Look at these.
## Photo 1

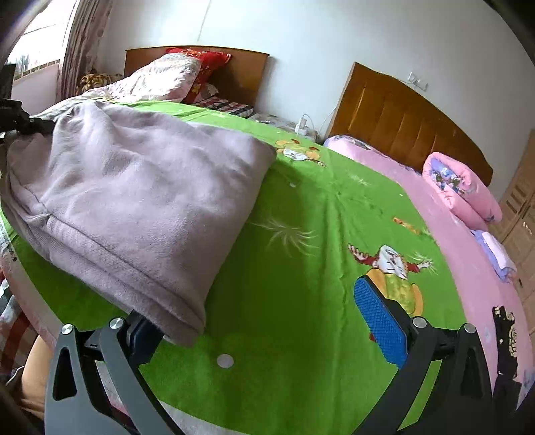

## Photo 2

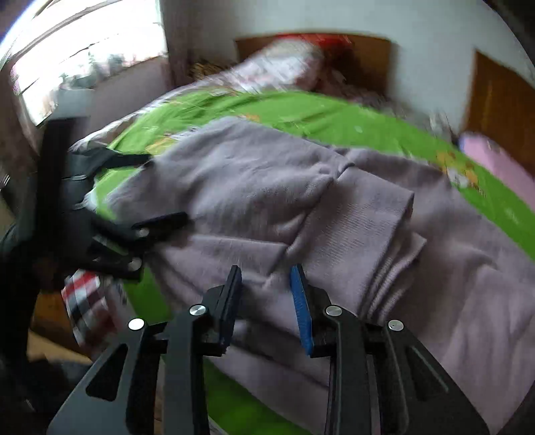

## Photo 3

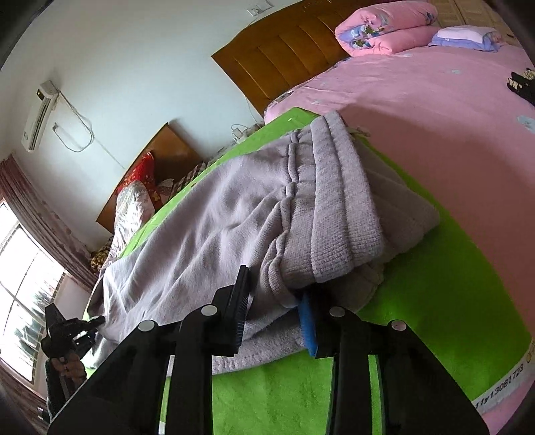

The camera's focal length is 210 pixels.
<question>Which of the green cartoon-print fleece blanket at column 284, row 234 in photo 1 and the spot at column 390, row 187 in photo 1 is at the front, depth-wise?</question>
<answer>the green cartoon-print fleece blanket at column 284, row 234 in photo 1</answer>
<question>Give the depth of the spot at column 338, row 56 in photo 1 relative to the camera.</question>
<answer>about 1.092 m</answer>
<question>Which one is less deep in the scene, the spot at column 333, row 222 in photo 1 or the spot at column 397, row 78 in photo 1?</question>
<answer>the spot at column 333, row 222 in photo 1</answer>
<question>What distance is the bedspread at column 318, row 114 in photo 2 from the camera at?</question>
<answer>about 0.376 m</answer>
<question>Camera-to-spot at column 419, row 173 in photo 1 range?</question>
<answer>about 1.282 m</answer>
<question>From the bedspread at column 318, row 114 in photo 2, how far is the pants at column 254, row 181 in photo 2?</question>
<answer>about 0.312 m</answer>
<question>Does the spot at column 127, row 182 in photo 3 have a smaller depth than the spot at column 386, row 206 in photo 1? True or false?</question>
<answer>false</answer>
